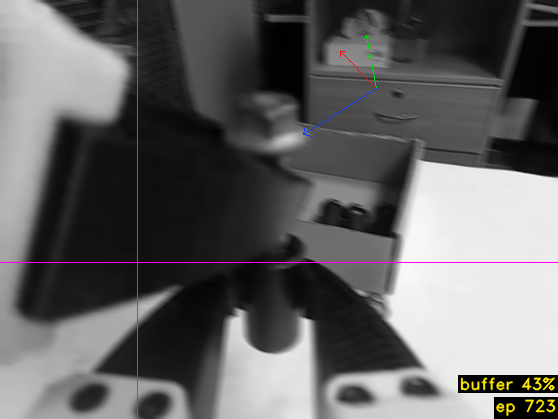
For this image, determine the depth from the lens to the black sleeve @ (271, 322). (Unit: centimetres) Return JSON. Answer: {"result_cm": 13.1}
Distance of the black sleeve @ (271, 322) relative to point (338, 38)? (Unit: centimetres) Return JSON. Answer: {"result_cm": 121.9}
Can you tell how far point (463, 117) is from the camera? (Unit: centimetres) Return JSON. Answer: {"result_cm": 108.3}
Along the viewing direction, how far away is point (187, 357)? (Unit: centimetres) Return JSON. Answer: {"result_cm": 8.7}
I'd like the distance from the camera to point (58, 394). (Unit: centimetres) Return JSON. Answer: {"result_cm": 7.2}
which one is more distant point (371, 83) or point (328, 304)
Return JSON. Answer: {"result": "point (371, 83)"}
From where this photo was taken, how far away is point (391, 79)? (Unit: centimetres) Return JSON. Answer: {"result_cm": 108.7}
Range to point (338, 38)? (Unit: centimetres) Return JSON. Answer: {"result_cm": 120.2}
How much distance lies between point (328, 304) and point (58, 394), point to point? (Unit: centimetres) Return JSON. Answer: {"result_cm": 6.5}
